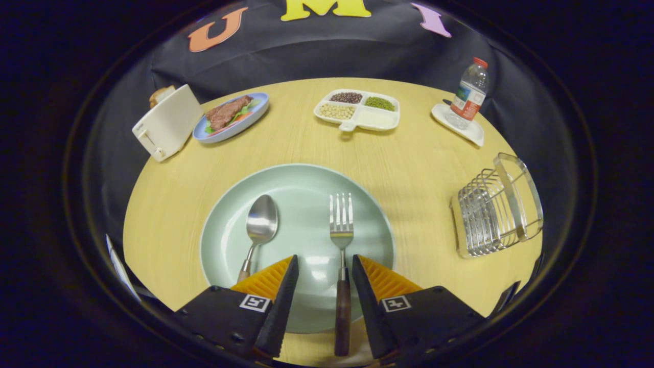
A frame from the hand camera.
Question: What distance separates the spot at <235, 237> from the camera? Reply in plain English.
Answer: By my estimate, the spot at <235, 237> is 15.6 centimetres from the camera.

Question: What distance separates the spot at <276, 100> from the camera? Reply in plain English.
Answer: By my estimate, the spot at <276, 100> is 34.5 centimetres from the camera.

Question: What distance separates the spot at <233, 187> from the camera? Reply in plain English.
Answer: By my estimate, the spot at <233, 187> is 16.9 centimetres from the camera.

Question: What distance separates the spot at <321, 112> from the camera? Reply in plain English.
Answer: By my estimate, the spot at <321, 112> is 27.5 centimetres from the camera.

